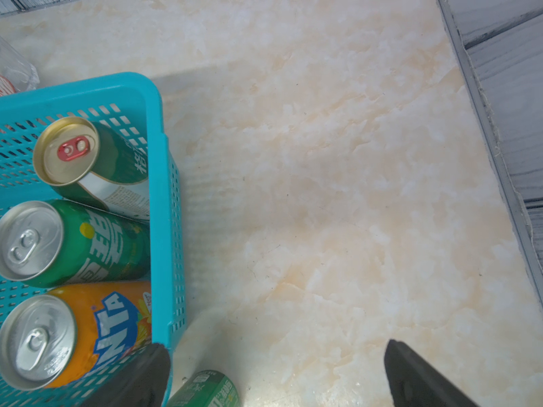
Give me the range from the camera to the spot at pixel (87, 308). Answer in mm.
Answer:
163mm
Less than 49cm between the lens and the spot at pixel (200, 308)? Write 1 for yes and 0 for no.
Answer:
1
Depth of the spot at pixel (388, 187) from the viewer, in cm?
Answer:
26.4cm
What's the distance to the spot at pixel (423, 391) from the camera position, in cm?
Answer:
6.5cm
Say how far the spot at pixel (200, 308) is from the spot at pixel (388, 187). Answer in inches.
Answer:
9.9in
